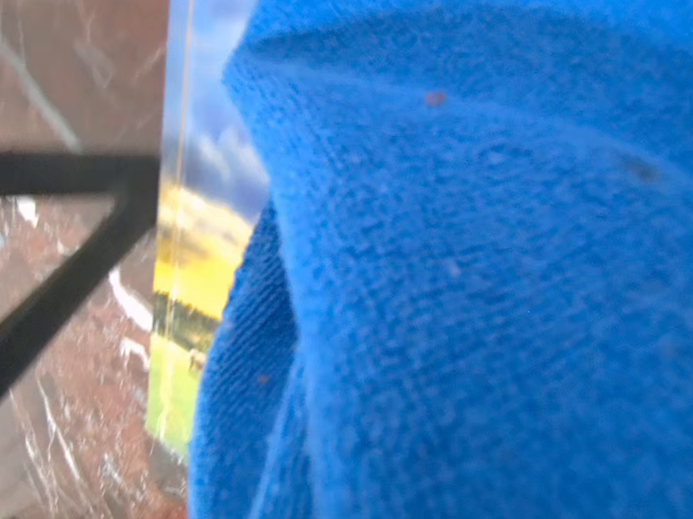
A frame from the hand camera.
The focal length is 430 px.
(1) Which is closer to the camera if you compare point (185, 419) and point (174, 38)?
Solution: Going with point (174, 38).
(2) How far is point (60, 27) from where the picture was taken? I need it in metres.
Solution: About 0.190 m.
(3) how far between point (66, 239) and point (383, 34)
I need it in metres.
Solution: 0.198 m or so.
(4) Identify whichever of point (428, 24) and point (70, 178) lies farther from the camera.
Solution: I think point (70, 178).
